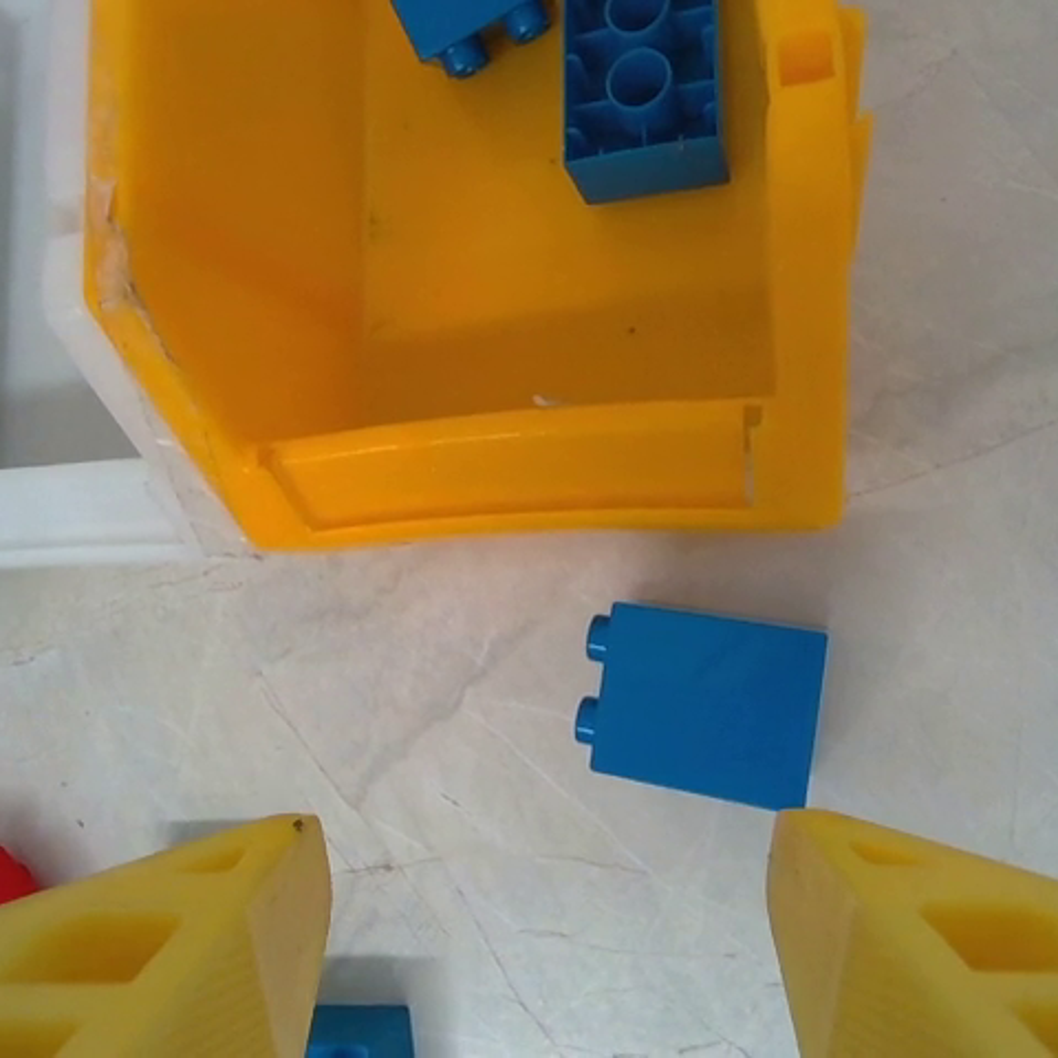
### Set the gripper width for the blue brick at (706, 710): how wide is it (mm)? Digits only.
38

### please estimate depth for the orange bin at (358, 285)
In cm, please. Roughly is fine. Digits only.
21

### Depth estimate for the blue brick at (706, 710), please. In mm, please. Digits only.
153

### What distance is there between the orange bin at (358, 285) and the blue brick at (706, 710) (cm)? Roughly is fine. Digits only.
13

